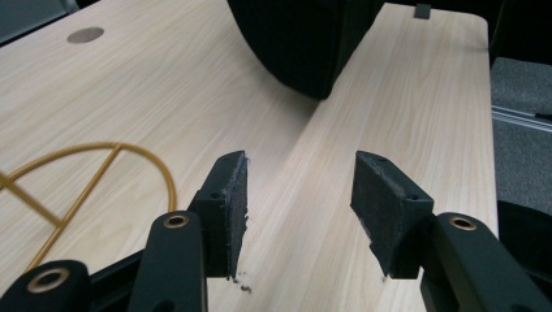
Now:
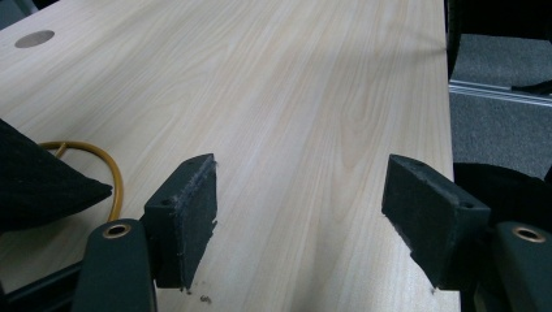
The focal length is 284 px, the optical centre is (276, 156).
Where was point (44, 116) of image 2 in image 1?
[98, 114]
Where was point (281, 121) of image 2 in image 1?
[327, 143]
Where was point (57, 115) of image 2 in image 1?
[110, 114]
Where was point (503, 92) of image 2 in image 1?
[526, 119]
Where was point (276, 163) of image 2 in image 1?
[323, 185]
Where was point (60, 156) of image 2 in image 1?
[114, 156]
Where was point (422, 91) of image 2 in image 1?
[466, 126]
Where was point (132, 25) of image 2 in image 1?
[178, 29]
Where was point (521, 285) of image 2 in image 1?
on the gripper
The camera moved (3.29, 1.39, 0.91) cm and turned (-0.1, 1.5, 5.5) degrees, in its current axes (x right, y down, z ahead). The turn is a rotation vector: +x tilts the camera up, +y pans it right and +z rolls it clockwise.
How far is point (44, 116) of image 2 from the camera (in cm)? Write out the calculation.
Match in image 1: (98, 114)
Lens distortion: small
With the camera's turn undone = (98, 114) rotated by (0.1, -1.5, -5.5) degrees = (84, 131)
Parallax in x = 84 - 44 = 40 px
Pixels from centre = 84 - 276 = -192 px
Depth = (focal length * move right - pixels from centre * move ahead) / parallax = (284 * 3.29 - (-192) * 0.91) / 40 = (934.36 - (-174.72)) / 40 = 1109.08 / 40 = 27.7 cm
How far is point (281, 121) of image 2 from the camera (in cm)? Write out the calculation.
Match in image 1: (327, 143)
Lens distortion: small
With the camera's turn undone = (327, 143) rotated by (0.1, -1.5, -5.5) degrees = (318, 138)
Parallax in x = 318 - 281 = 37 px
Pixels from centre = 318 - 276 = 42 px
Depth = (focal length * move right - pixels from centre * move ahead) / parallax = (284 * 3.29 - 42 * 0.91) / 37 = (934.36 - 38.22) / 37 = 896.14 / 37 = 24.2 cm
